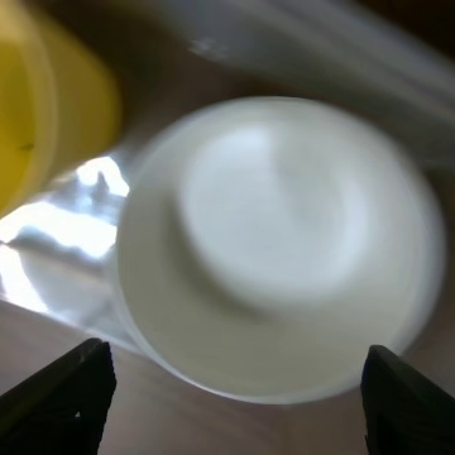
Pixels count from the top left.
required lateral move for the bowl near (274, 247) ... right
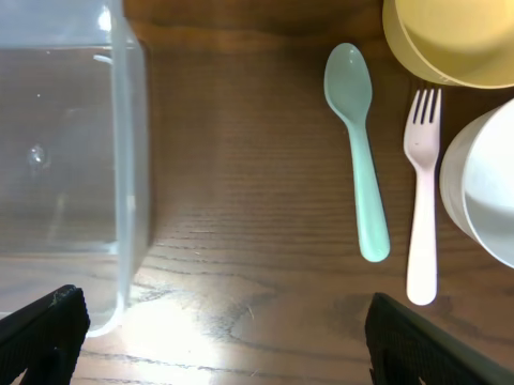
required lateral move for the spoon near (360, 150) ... right
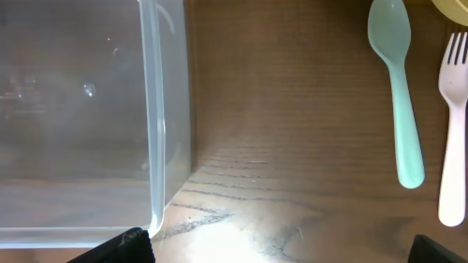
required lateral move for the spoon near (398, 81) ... right
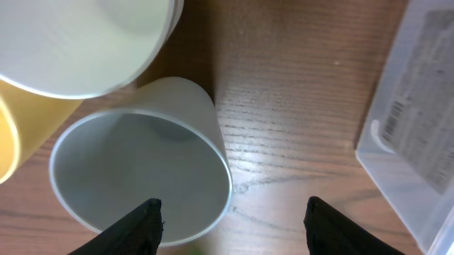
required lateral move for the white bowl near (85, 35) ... left
